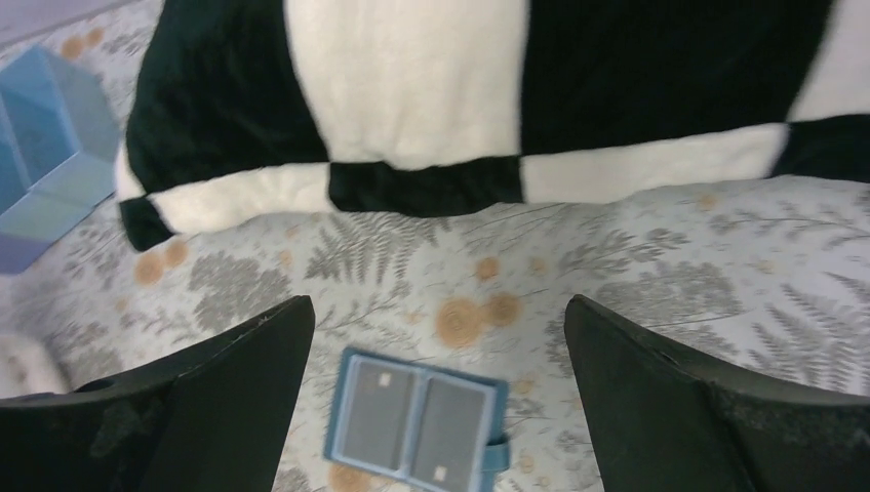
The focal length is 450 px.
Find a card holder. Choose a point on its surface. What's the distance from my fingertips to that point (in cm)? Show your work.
Where the fingertips would meet: pixel (436, 305), depth ≈ 14.9 cm
Card holder: pixel (418, 414), depth ≈ 38.7 cm
Forward = object depth - fingertip depth = 38.7 - 14.9 = 23.8 cm
Right of the fingertips ≈ -1.8 cm
Down from the fingertips ≈ 12.5 cm
Distance = sqrt(forward^2 + right^2 + down^2) = sqrt(23.8^2 + (-1.8)^2 + 12.5^2) = 26.9 cm
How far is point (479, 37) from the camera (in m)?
0.237
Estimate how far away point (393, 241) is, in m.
0.431
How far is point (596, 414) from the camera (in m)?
0.121
